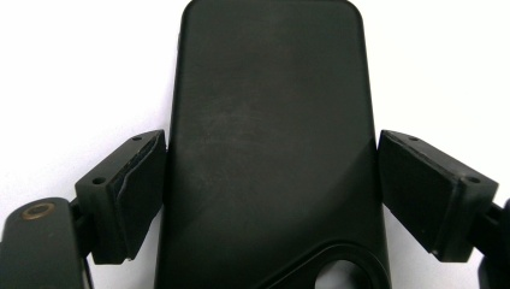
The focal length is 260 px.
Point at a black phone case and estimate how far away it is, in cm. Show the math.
Location: (273, 198)
Endpoints: (169, 143), (374, 144)
Size in the image = √((374 − 169)² + (144 − 143)²) = 205 px
Physical size ≈ 7.0 cm
Distance from the camera = focal length × physical size / size in the image = 260 × 7.0 / 205 = 8.9 cm
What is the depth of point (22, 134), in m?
0.10
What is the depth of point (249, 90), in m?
0.09
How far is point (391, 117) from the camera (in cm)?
11.1
